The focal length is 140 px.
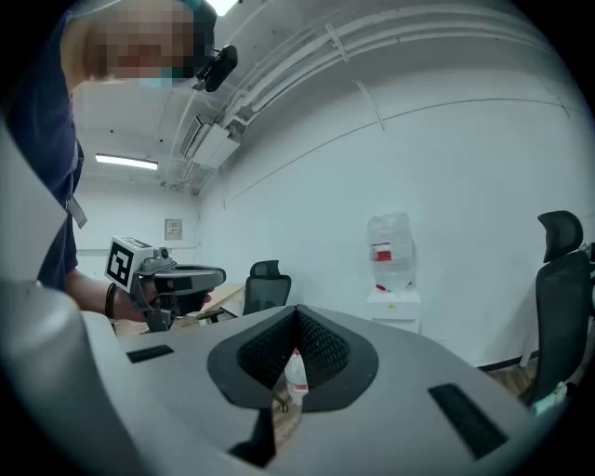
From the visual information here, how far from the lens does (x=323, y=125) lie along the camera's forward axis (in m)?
1.276

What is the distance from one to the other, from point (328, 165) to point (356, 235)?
71.3cm

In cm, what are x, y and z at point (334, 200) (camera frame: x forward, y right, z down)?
(121.8, 33.0, -31.7)

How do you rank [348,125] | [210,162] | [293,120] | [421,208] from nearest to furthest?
[421,208], [348,125], [293,120], [210,162]

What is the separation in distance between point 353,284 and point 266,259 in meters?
1.094

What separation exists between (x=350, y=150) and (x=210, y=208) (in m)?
3.283

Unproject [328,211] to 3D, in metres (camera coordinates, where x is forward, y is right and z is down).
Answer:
(1.249, 0.284, -0.219)

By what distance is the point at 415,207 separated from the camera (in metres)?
0.821

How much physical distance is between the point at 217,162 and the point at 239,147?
1.812 feet

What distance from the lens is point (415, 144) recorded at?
30.93 inches

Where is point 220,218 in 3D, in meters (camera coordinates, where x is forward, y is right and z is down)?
(2.669, -1.575, -0.341)

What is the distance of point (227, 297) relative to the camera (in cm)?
134.5

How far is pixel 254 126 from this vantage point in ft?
6.831

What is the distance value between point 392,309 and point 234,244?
7.505 ft

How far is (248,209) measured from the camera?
2028 mm

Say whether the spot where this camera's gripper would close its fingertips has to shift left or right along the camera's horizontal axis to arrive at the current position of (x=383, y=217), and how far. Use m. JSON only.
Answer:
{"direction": "right", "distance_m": 0.510}

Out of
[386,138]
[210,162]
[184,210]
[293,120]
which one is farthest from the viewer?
[184,210]

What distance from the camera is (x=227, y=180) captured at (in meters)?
2.567

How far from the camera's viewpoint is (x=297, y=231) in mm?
1455

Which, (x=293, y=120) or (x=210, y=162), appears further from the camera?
(x=210, y=162)

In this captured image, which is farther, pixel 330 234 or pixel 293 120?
pixel 293 120

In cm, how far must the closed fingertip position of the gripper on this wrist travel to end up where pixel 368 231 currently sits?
86.4

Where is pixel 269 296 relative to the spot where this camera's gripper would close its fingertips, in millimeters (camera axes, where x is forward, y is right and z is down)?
(1108, -252, 503)

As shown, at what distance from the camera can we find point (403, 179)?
2.838 feet

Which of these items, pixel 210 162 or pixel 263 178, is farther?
pixel 210 162

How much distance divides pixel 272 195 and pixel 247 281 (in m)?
1.054

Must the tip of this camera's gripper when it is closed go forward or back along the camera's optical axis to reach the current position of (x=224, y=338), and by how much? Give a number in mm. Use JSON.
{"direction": "back", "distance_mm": 46}
